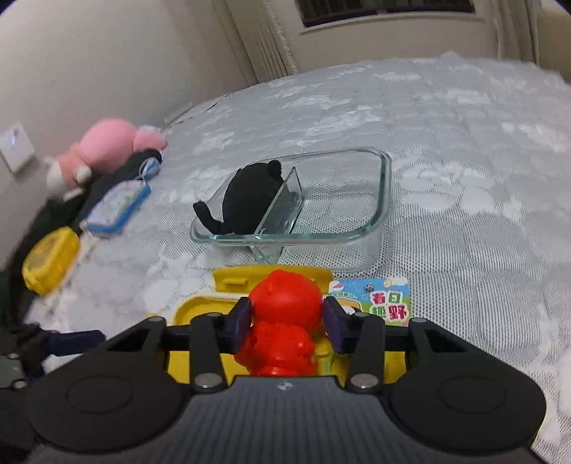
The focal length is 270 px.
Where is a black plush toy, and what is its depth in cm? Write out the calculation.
Position in the image: (252, 189)
Endpoints: (208, 230), (280, 174)
Apparent size = √((280 - 208)² + (230 - 174)²) = 91 px
Real size ≈ 9.7 cm
Depth = focal length · real size / apparent size = 270 · 9.7 / 91 = 28.8 cm
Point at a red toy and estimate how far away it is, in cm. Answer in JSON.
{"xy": [278, 347], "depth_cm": 11.8}
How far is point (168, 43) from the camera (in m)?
1.11
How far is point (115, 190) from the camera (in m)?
0.50
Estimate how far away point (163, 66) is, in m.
1.13
